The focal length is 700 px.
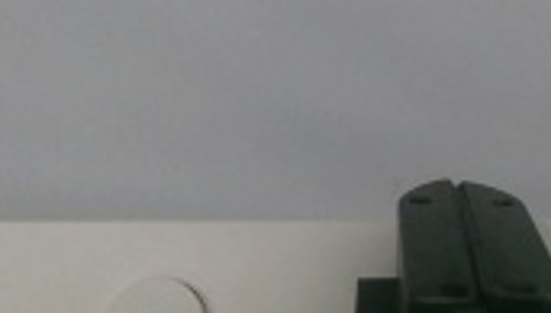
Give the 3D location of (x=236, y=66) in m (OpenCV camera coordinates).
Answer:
(-0.008, -0.020, 0.160)

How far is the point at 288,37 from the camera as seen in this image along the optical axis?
0.163m

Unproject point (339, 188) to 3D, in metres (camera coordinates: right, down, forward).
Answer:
(0.014, 0.007, 0.147)

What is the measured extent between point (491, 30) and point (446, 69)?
1.6cm

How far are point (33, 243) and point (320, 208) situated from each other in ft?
0.186

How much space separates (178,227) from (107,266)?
0.012 m

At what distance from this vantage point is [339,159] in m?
0.150

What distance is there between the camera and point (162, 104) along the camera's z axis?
157 millimetres

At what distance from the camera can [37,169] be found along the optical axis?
0.501 ft

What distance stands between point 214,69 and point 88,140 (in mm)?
31

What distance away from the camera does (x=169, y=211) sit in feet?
0.483

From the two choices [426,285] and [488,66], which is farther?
[488,66]

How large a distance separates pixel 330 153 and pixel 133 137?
42 millimetres

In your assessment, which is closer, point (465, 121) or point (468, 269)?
point (468, 269)

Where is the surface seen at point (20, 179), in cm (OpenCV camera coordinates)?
(-5.1, 0.5, 15.2)

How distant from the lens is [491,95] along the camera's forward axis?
0.506ft

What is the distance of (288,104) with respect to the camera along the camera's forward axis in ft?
0.511

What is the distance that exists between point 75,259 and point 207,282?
20 millimetres

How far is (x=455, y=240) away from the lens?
0.084 meters

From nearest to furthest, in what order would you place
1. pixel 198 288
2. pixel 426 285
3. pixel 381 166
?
1. pixel 426 285
2. pixel 198 288
3. pixel 381 166

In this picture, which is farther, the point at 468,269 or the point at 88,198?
the point at 88,198

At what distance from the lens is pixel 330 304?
4.21 inches

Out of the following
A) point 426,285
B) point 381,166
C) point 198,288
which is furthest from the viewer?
point 381,166
